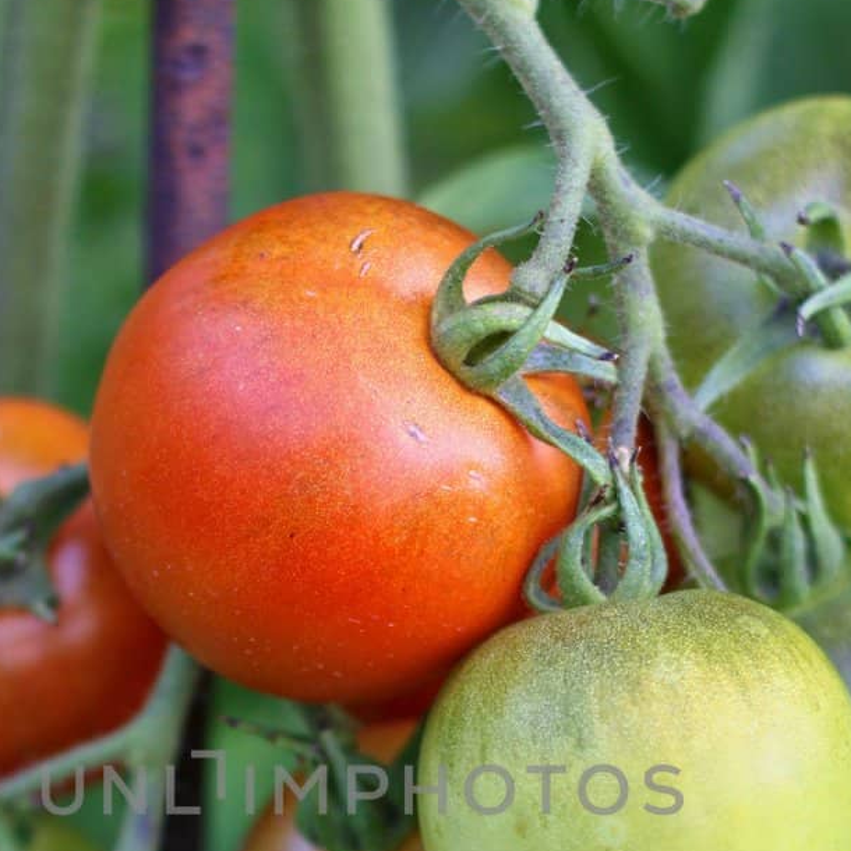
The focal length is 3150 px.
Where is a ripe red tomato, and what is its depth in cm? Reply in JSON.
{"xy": [320, 458], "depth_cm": 36.9}
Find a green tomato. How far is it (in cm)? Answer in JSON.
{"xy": [646, 812], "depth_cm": 35.5}
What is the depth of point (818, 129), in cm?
41.7
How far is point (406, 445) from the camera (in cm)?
36.8
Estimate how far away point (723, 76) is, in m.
0.581
